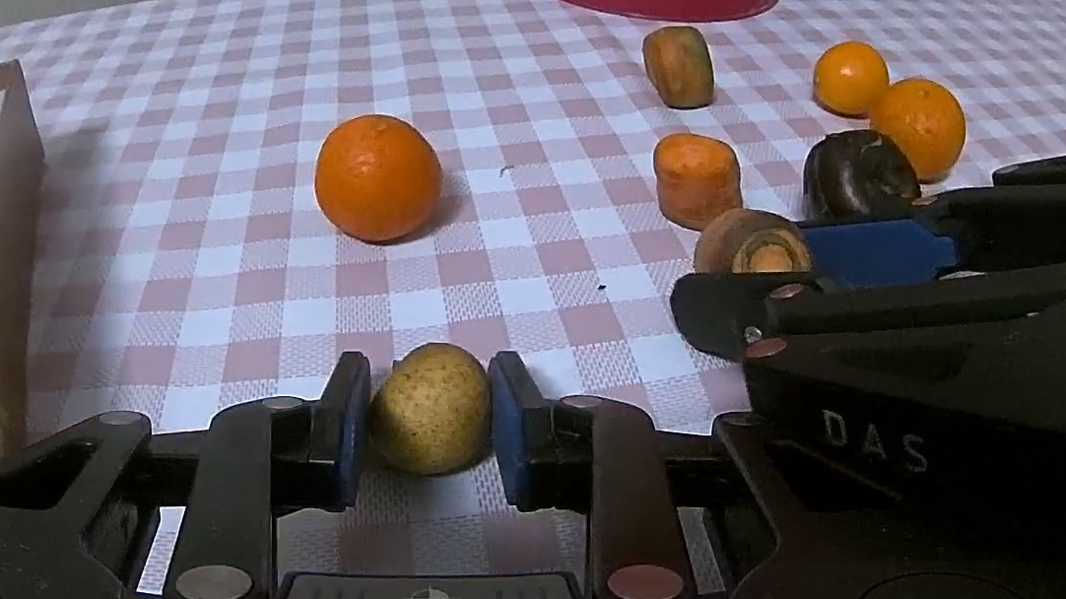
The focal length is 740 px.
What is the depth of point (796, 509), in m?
0.069
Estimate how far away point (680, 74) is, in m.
0.276
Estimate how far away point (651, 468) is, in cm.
8.3
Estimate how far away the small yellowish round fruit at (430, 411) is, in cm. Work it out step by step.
Actual size ≈ 2.7 cm
Edge pixels: (430, 343), (430, 476)
Size in the image = 476 - 343 = 133 px
Depth = focal length * actual size / size in the image = 740 * 2.7 / 133 = 15.0 cm
